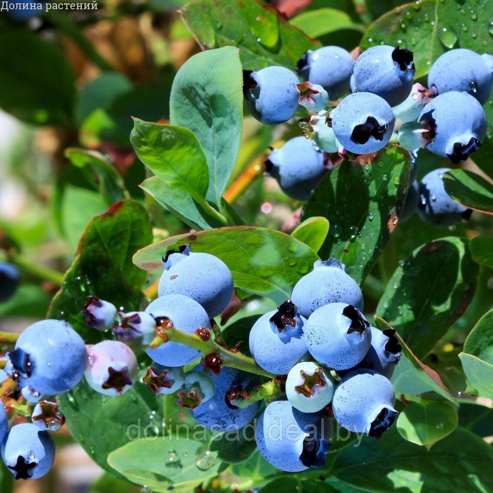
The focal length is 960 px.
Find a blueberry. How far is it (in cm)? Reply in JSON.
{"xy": [48, 357], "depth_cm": 18.7}
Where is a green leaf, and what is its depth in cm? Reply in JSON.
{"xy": [243, 257], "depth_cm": 22.5}
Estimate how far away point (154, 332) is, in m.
0.189
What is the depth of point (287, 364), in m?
0.211
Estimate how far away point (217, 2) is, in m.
0.266
